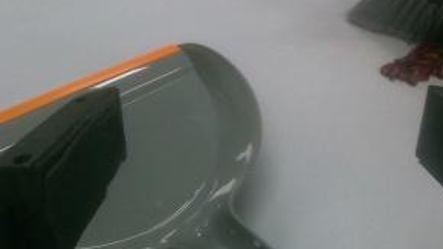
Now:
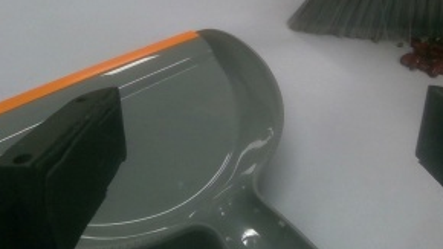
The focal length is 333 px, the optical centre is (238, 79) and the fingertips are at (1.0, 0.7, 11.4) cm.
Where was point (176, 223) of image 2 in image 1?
[152, 245]
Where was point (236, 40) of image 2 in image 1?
[216, 55]
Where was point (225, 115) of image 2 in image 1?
[205, 130]
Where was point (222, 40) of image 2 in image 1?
[203, 54]
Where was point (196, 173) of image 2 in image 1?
[174, 192]
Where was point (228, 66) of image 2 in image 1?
[208, 80]
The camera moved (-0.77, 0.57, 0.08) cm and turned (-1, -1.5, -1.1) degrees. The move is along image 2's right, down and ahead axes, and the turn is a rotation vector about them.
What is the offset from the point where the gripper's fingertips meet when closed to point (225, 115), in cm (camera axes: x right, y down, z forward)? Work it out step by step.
Match in image 1: (205, 130)
Lens distortion: small
With the camera's turn undone = (205, 130) rotated by (1, 1.5, 1.1) degrees = (213, 123)
Parallax in x = 213 - 225 = -12 px
Pixels from centre = 213 - 238 = -25 px
Depth = (focal length * move right - pixels from centre * move ahead) / parallax = (333 * (-0.77) - (-25) * 0.08) / (-12) = (-256.41 - (-2)) / (-12) = -254.41 / (-12) = 21.2 cm
Right of the camera = (x - centre x) * depth / focal length = (225 - 238) * 21.2 / 333 = -0.8 cm
Down from the camera = (y - centre y) * depth / focal length = (115 - 79) * 21.2 / 333 = 2.3 cm
From the fingertips = (right, down, depth) - fingertips = (-0.8, 2.3, 21.2) - (1.0, 0.7, 11.4) = (-1.8, 1.6, 9.8) cm
Between the fingers? no
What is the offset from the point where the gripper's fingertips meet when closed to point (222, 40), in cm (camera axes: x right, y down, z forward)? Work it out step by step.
Match in image 1: (203, 54)
Lens distortion: small, but there's too little parallax to triangulate reliably
Estimated depth: about 25.2 cm
Right of the camera = (x - centre x) * depth / focal length = (222 - 238) * 25.2 / 333 = -1.2 cm
Down from the camera = (y - centre y) * depth / focal length = (40 - 79) * 25.2 / 333 = -3.0 cm
From the fingertips = (right, down, depth) - fingertips = (-1.2, -3.0, 25.2) - (1.0, 0.7, 11.4) = (-2.2, -3.7, 13.8) cm
Between the fingers? no
